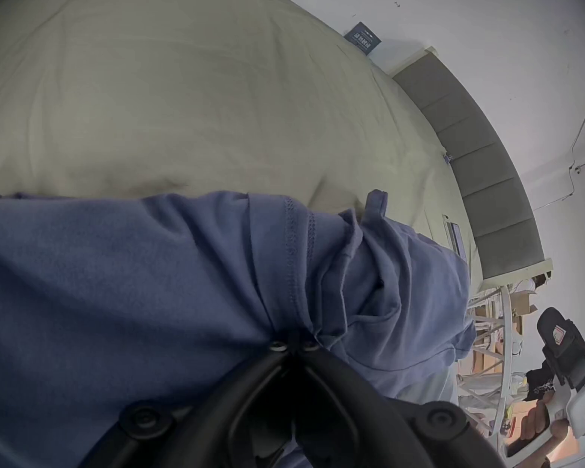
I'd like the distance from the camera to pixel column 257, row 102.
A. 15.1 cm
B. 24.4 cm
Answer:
A
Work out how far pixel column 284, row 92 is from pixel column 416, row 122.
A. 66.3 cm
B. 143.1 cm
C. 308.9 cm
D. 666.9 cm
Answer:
A
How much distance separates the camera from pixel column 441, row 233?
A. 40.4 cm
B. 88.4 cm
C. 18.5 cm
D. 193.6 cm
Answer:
A
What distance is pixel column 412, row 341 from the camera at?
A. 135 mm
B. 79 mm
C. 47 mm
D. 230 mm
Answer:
A
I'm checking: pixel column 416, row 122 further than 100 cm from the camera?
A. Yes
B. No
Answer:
B
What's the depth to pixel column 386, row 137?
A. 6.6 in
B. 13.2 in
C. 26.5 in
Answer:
B
